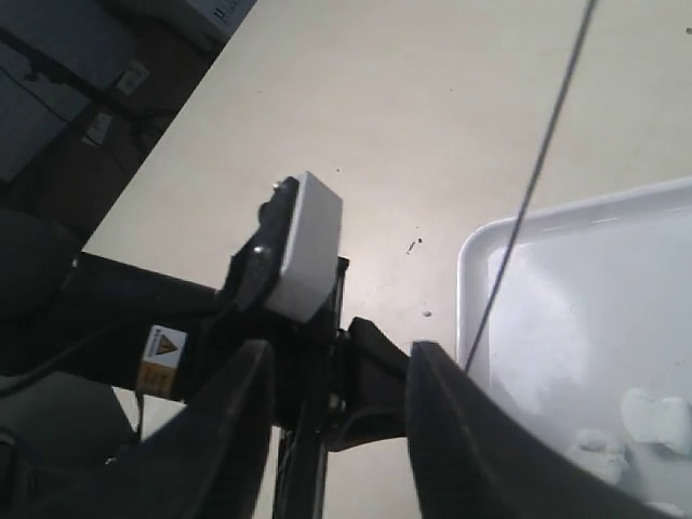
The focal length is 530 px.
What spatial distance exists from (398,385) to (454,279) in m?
0.181

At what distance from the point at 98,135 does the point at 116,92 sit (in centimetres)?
15.8

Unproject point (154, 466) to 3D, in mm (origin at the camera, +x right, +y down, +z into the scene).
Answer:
(-25, 30, 70)

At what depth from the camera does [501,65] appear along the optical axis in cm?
46.7

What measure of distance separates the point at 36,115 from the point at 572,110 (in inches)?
70.03

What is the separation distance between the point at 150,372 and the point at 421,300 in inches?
9.17

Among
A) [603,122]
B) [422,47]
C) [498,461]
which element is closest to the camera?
[498,461]

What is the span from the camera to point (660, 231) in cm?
31.9

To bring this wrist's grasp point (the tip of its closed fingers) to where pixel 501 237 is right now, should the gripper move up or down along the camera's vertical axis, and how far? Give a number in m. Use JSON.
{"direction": "up", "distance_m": 0.032}

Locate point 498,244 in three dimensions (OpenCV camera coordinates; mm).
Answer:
(110, 6, 380)

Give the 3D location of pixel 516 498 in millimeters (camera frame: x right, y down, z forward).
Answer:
(20, 31, 63)

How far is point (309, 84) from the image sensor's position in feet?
2.131

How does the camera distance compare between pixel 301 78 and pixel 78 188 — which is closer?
pixel 301 78

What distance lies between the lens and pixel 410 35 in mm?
568

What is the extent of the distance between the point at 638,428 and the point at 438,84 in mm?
337

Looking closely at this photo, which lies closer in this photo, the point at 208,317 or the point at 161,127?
the point at 208,317

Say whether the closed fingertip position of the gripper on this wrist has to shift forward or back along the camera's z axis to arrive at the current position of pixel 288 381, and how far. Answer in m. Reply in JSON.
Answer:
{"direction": "forward", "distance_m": 0.088}

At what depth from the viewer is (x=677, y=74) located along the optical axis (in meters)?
0.361

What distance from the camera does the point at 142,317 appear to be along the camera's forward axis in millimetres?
215

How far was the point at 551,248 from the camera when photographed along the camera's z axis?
1.168 feet

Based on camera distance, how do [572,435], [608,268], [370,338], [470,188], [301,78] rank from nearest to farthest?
[370,338], [572,435], [608,268], [470,188], [301,78]

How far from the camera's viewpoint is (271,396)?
11.5 centimetres

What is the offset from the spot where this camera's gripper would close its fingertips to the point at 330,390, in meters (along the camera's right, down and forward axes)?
(-0.005, 0.029, 0.091)

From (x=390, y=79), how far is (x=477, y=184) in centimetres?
19.0

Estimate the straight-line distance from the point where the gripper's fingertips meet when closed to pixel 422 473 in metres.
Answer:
0.026

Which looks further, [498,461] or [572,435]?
[572,435]

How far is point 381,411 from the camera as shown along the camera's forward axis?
0.217 metres
